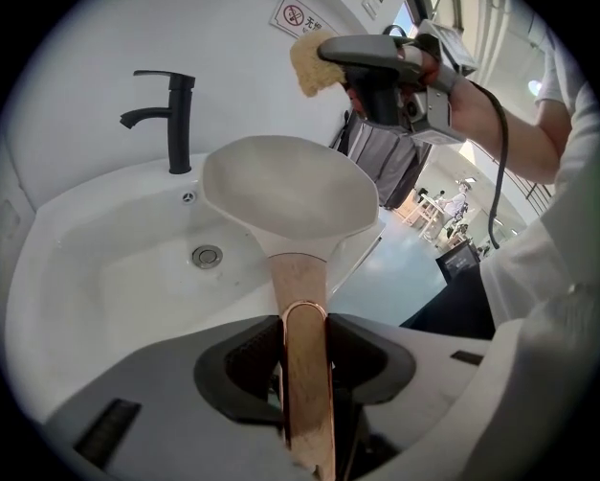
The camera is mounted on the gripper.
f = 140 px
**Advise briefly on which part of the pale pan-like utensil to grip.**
Grip it by the handle.

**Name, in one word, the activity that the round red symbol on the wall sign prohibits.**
Smoking

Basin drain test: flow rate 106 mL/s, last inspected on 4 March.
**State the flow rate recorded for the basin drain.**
106 mL/s

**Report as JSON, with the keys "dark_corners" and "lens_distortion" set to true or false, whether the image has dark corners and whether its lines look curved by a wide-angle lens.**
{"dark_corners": true, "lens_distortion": true}

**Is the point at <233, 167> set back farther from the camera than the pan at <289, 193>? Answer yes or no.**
No.

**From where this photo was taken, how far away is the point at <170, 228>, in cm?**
22.6 cm.

